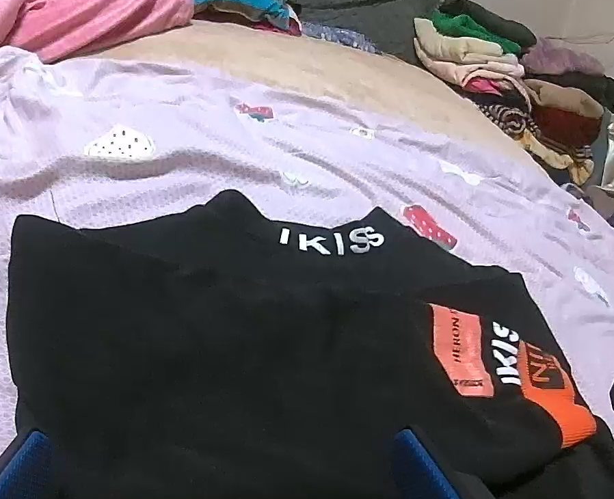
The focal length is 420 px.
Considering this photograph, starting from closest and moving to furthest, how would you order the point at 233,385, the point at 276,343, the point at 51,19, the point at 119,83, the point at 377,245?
1. the point at 233,385
2. the point at 276,343
3. the point at 377,245
4. the point at 119,83
5. the point at 51,19

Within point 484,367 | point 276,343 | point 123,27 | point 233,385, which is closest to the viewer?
point 233,385

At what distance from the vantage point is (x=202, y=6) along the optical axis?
1.321 m

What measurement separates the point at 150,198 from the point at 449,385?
0.234 meters

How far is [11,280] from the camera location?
0.169 meters

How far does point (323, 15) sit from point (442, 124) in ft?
3.775

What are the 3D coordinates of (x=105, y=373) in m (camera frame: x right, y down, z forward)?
(-0.084, 0.051, 0.156)

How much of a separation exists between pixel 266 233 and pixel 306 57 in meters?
1.004

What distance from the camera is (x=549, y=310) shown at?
1.212 feet

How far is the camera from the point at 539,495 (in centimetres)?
18.8

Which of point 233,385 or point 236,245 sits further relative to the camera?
point 236,245

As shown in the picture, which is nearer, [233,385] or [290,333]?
[233,385]

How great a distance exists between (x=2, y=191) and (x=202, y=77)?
416mm

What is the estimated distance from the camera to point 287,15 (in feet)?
4.830

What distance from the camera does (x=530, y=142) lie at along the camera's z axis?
5.216 feet

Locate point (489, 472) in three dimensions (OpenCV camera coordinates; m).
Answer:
(0.098, 0.104, 0.176)

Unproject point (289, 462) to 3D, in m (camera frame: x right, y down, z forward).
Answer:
(-0.004, 0.082, 0.148)

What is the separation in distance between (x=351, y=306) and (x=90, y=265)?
0.486 feet

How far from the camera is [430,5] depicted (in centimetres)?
178.4

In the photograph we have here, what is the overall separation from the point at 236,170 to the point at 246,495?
0.268 m

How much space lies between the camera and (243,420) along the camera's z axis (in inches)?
6.28

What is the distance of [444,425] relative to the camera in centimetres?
19.5

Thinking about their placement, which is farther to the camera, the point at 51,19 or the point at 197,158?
the point at 51,19
